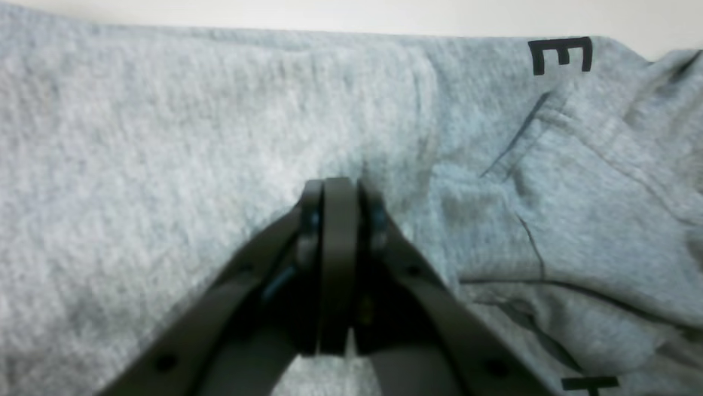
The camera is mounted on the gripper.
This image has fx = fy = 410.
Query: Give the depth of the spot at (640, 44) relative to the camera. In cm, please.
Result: Roughly 25.3 centimetres.
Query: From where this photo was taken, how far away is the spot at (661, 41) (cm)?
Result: Roughly 26.0 centimetres.
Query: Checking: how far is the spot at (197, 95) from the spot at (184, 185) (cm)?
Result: Roughly 3.2 centimetres.
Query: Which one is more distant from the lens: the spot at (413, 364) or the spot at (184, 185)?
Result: The spot at (184, 185).
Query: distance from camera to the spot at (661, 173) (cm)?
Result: Roughly 21.7 centimetres.
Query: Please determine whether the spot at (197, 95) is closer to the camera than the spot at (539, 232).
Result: Yes.
